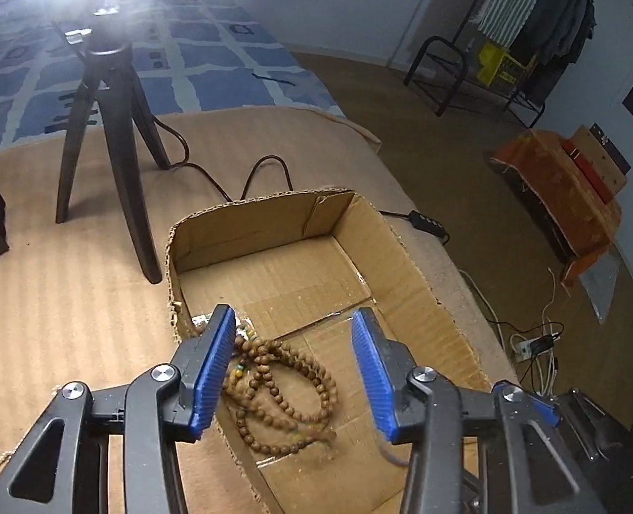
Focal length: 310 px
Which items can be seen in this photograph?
The view includes a cardboard box, a string of beads, a black tripod, cables, a patterned blue cloth, a clothes rack and gripper fingers.
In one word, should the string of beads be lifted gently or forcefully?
Gently
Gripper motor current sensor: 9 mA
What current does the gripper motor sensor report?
The gripper motor sensor reports a current of 9 mA.
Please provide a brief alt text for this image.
A two-fingered gripper with blue pads reaches toward a string of brown beads in an open container.
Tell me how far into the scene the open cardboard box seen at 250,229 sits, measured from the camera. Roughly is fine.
About 24 centimetres.
